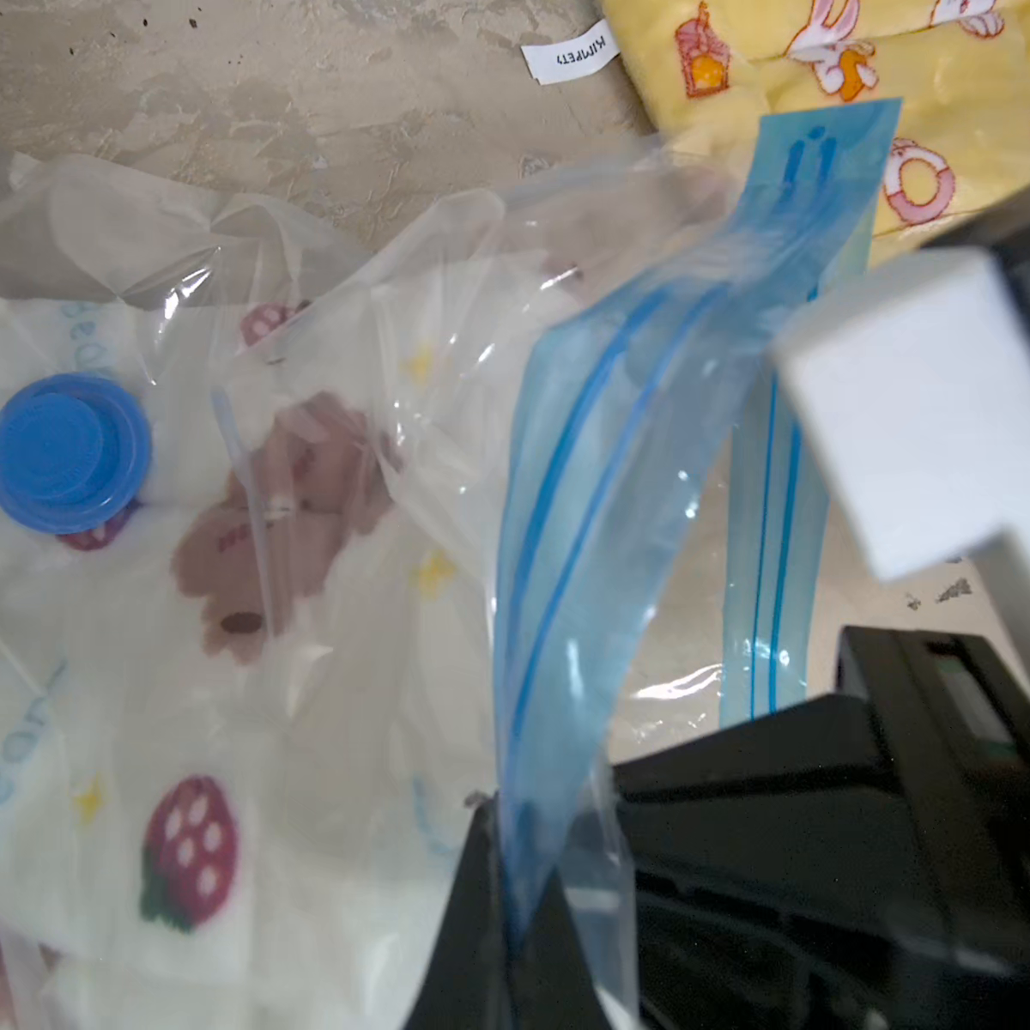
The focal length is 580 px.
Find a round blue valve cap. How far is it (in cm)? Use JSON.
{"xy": [69, 441], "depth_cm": 20.4}
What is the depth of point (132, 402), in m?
0.224
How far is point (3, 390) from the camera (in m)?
0.219
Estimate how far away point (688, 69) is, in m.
0.291
